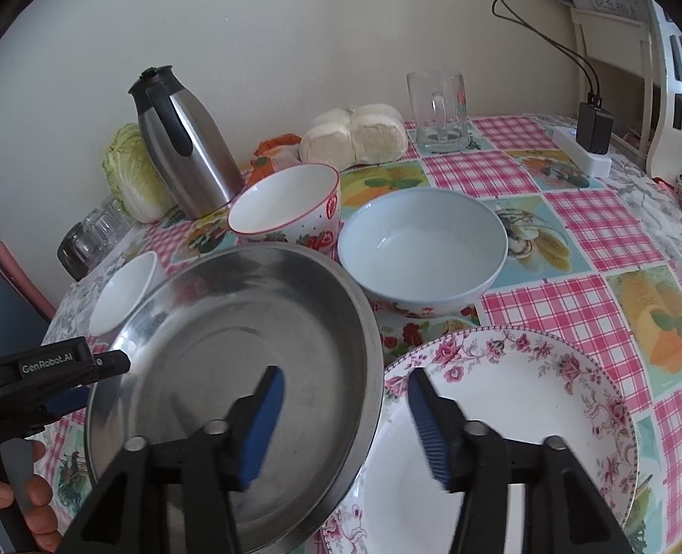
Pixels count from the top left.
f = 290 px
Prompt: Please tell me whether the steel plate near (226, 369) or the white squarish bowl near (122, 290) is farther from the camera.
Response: Checking the steel plate near (226, 369) against the white squarish bowl near (122, 290), the farther from the camera turns out to be the white squarish bowl.

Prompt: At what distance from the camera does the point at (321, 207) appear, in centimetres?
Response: The depth of the point at (321, 207) is 23 cm.

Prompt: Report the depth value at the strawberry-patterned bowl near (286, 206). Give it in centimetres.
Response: The range from the camera to the strawberry-patterned bowl near (286, 206) is 30 cm.

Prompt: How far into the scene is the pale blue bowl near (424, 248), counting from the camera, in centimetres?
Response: The z-distance from the camera to the pale blue bowl near (424, 248) is 21 cm.

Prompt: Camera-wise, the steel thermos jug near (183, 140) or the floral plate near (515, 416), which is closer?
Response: Comparing the steel thermos jug near (183, 140) with the floral plate near (515, 416), the nearer to the camera is the floral plate.

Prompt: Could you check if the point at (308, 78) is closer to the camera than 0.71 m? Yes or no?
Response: Yes

